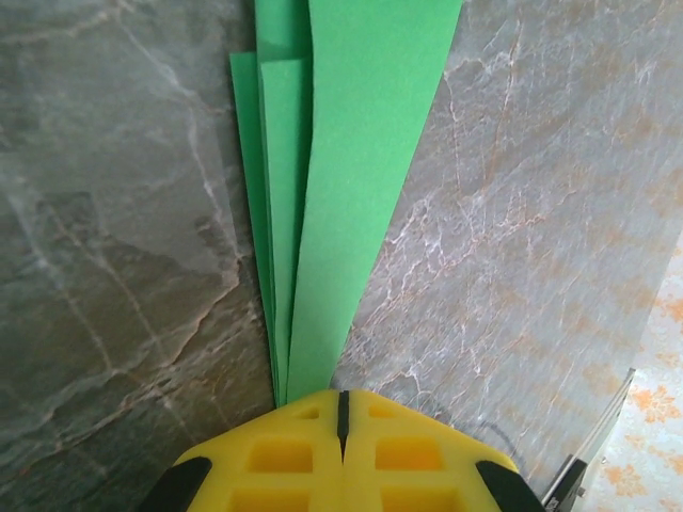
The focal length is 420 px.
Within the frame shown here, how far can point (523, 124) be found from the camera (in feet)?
0.390

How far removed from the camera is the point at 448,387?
141 millimetres

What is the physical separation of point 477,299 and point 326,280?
0.074m

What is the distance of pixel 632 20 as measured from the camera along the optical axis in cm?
15.4

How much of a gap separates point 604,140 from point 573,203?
31 mm

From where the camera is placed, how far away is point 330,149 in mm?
68

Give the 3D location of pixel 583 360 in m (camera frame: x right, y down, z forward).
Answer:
(0.174, 0.072, 0.293)

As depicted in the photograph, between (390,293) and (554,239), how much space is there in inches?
4.11

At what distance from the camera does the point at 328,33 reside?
0.200 feet

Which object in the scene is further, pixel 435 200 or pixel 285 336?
pixel 435 200

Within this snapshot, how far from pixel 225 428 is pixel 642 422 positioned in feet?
2.346

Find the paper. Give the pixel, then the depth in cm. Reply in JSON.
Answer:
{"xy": [342, 160], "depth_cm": 7.1}

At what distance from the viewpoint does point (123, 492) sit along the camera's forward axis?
65 millimetres

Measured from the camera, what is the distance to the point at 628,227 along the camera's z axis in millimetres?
260

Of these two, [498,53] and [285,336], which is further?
[498,53]

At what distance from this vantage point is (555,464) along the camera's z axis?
0.355 metres

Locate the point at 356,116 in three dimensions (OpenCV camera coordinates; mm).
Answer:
(3, -23, 70)

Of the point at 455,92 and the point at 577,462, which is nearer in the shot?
the point at 455,92
